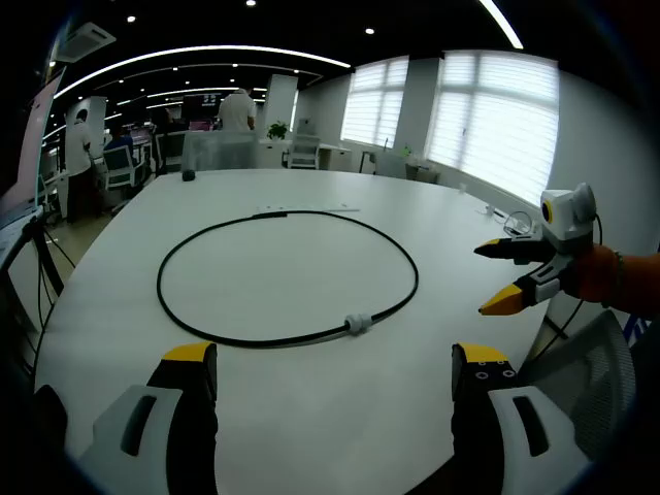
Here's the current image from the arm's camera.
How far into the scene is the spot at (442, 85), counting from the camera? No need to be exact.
2.2 m
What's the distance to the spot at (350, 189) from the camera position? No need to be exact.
0.9 m
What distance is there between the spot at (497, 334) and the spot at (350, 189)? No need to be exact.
0.8 m
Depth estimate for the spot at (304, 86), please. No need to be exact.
5.7 m
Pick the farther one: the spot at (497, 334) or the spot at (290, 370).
the spot at (497, 334)
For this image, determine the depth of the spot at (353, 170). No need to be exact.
3.8 m
